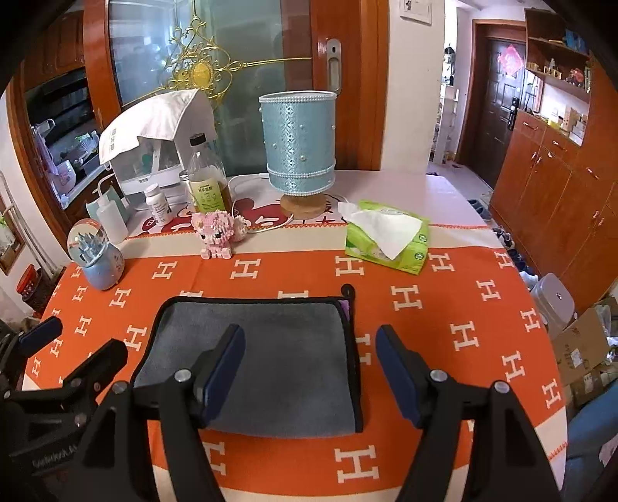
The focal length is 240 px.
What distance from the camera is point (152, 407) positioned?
0.063 meters

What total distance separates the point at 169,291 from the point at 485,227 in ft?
2.273

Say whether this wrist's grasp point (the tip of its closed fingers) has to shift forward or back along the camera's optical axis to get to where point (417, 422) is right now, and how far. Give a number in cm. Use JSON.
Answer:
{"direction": "back", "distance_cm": 6.4}

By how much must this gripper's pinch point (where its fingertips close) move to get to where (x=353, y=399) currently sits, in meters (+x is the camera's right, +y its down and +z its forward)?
(0.046, 0.111, 0.098)

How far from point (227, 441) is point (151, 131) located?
57.9 centimetres

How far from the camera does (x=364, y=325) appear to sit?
31.5cm

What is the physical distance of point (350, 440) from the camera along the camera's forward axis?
0.692ft

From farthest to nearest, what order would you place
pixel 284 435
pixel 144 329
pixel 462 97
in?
pixel 462 97
pixel 144 329
pixel 284 435

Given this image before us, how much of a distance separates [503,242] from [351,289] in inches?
70.42

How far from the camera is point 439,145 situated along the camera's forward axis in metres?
2.312

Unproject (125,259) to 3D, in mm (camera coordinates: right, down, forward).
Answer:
(-427, -13, 423)

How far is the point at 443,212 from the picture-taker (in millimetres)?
490

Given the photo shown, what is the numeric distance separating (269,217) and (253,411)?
37.7 cm

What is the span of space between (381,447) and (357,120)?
68.8 cm

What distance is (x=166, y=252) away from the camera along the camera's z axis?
430mm

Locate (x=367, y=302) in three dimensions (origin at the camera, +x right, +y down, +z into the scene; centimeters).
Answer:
(8.5, 5.5, 34.0)

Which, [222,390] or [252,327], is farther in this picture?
[252,327]

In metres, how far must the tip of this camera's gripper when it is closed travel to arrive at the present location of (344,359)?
0.165

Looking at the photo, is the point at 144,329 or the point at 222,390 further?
the point at 144,329

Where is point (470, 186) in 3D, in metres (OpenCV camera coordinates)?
(1.791, -0.883, 2.082)

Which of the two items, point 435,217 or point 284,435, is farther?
point 435,217

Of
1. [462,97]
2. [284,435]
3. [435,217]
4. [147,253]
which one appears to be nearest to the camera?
[284,435]

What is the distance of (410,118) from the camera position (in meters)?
0.517

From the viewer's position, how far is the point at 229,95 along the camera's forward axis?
494 mm

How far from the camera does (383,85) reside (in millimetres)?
455

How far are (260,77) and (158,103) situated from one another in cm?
27.4

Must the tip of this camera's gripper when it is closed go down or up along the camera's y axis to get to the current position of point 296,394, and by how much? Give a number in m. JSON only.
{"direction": "down", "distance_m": 0.111}
